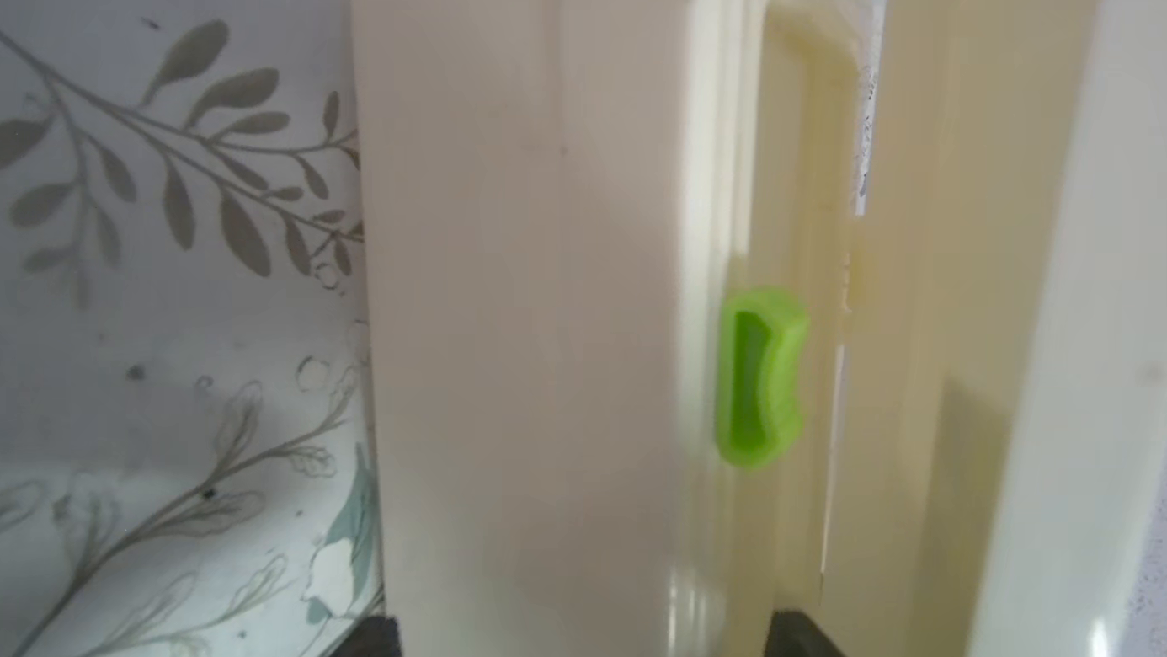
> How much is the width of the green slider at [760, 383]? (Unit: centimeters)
1.2 centimeters
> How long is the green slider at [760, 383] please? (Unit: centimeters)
2.5 centimeters
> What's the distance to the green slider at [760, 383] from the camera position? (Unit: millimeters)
81 millimeters
